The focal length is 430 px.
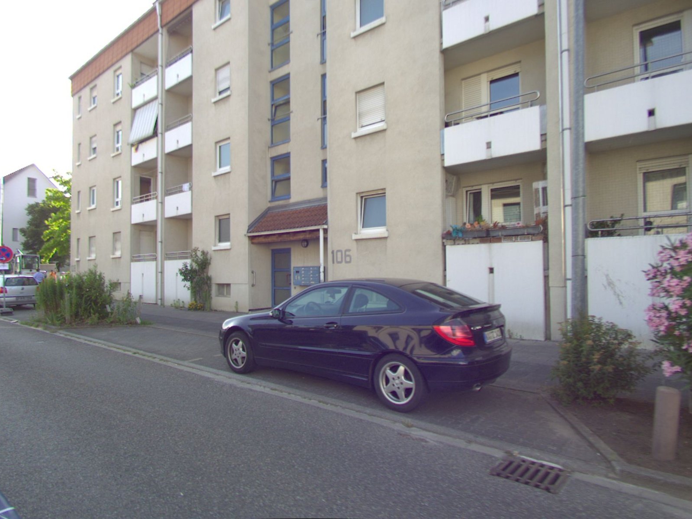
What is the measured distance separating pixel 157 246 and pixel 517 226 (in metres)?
17.1

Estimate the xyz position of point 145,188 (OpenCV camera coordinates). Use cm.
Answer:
(-1130, -390, 2345)

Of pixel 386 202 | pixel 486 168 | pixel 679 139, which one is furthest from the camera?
pixel 386 202

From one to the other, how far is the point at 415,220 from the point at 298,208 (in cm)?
509

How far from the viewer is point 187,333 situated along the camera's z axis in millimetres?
10979

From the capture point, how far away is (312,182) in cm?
1425

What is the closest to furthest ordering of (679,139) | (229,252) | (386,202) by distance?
(679,139), (386,202), (229,252)

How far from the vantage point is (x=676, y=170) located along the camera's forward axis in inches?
352

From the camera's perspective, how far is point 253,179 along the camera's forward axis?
1502 centimetres

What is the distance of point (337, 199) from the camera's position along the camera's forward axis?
40.5 ft

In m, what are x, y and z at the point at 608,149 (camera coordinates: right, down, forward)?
(5.32, -2.18, 9.22)

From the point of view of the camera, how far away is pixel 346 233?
1210 centimetres

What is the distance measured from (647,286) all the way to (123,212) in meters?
20.9

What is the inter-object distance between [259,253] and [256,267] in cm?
50

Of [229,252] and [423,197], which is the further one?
[229,252]

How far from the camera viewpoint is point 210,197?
1612cm

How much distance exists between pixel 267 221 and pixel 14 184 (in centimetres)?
4541

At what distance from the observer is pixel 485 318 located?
186 inches

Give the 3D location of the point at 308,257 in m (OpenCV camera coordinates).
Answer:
(-1.28, -0.05, 14.31)

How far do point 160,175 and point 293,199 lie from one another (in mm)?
7408

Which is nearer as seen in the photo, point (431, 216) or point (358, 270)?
point (431, 216)

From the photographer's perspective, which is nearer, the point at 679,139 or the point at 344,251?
the point at 679,139

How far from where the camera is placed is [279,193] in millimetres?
16141
